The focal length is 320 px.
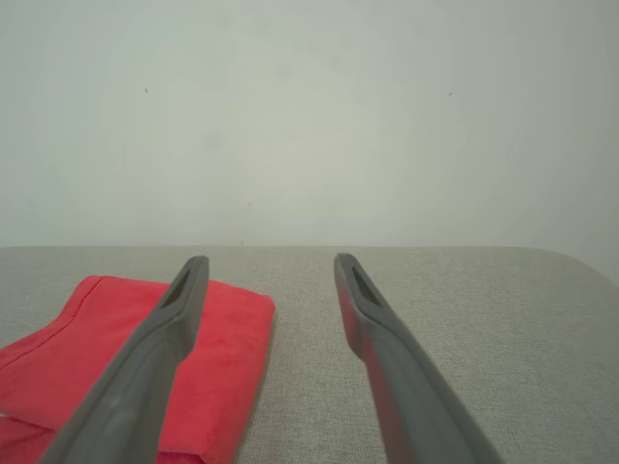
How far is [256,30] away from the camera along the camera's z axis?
51.8 centimetres

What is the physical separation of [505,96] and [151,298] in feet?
1.970

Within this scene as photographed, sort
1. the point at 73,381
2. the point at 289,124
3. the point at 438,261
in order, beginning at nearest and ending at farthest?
the point at 73,381 → the point at 438,261 → the point at 289,124

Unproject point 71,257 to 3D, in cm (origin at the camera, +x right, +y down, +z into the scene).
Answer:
(-34.0, 3.7, 41.8)

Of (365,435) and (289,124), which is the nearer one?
(365,435)

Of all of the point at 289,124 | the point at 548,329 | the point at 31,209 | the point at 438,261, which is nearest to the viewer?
the point at 548,329

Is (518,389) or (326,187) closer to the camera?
(518,389)

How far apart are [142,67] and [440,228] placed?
0.657 meters

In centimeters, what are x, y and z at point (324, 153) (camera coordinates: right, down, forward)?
(2.8, -15.0, 60.8)

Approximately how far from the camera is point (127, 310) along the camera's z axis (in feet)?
0.886

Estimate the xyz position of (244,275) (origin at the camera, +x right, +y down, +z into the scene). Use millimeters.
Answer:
(-80, 53, 382)

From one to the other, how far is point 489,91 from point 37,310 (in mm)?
705

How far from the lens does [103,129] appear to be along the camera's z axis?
2.033 ft

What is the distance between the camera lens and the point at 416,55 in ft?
1.697

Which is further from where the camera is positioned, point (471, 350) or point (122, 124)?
point (122, 124)

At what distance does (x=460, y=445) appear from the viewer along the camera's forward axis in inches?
2.15

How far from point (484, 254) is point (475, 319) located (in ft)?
0.519

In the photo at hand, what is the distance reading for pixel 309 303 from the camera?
1.101 ft

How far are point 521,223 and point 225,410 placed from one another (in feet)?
2.137

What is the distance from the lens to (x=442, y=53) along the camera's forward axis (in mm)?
514

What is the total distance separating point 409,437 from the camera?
58 millimetres

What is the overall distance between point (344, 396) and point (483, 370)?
118 mm

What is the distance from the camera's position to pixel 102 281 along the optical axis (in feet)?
0.996
